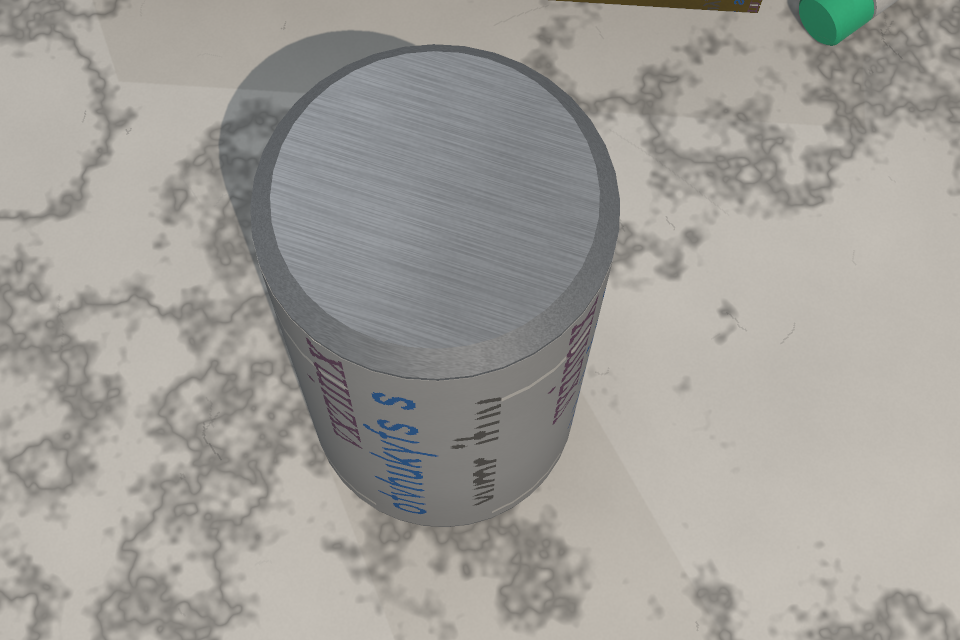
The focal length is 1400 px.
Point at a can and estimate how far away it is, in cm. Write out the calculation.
Location: (437, 273)
Edges: (252, 237), (596, 323)
Span in the image = √((596 - 252)² + (323 - 237)²) = 355 px
Real span ≈ 6.4 cm
Depth = focal length × real span / span in the image = 1400 × 6.4 / 355 = 25.2 cm
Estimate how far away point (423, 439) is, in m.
0.272
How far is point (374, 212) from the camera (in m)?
0.244
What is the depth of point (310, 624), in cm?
33.9
